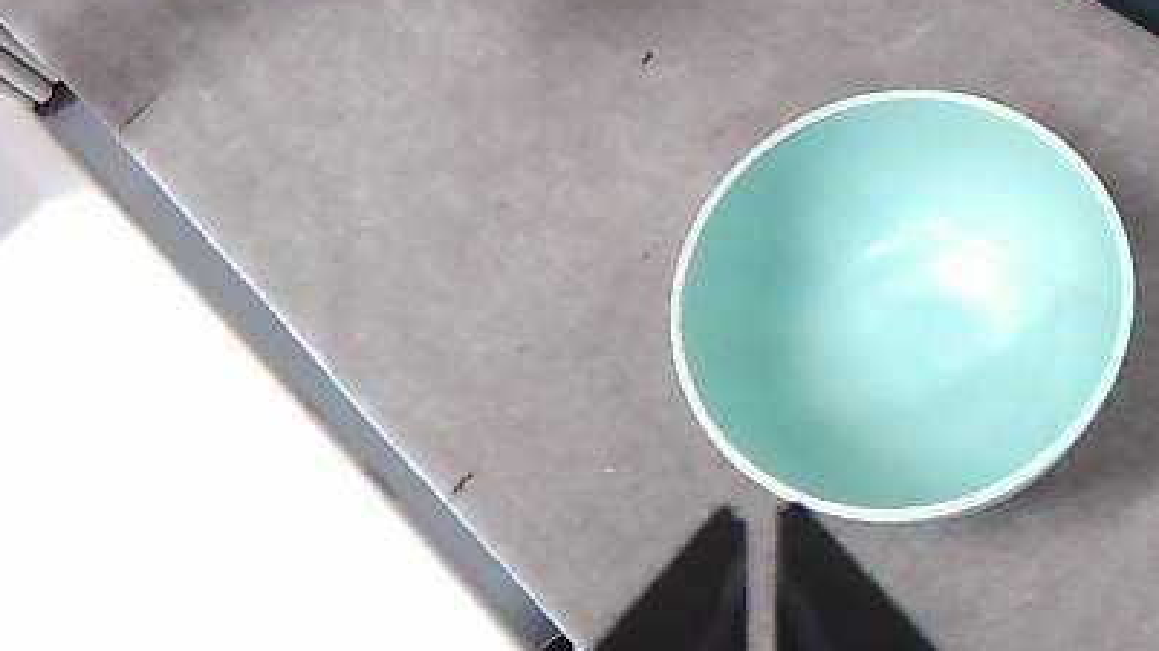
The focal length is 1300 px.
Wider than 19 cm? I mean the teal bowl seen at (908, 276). no
